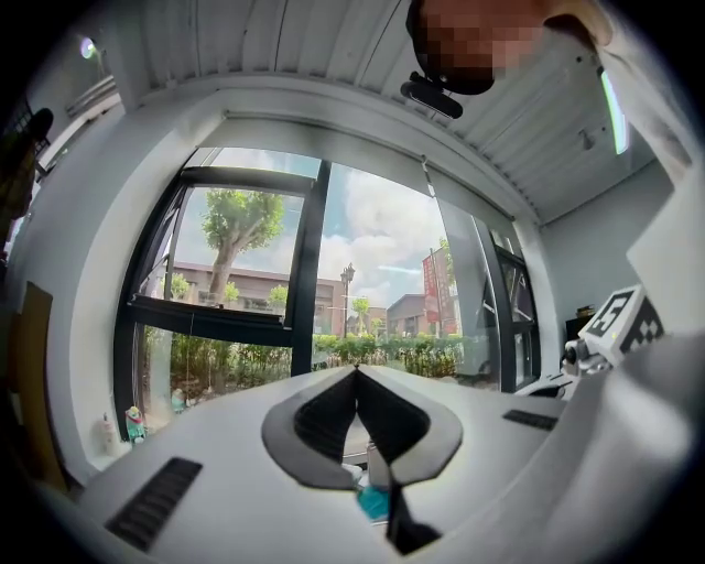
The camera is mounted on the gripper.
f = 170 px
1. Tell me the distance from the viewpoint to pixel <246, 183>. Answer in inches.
approximately 30.0 in
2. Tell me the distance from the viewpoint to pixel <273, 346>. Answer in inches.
approximately 23.4 in
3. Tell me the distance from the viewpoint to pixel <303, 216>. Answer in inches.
approximately 30.3 in
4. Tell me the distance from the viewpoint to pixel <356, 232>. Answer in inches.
approximately 34.5 in
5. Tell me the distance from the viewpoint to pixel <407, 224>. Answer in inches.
approximately 40.3 in
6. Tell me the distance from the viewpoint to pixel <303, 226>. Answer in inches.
approximately 29.6 in
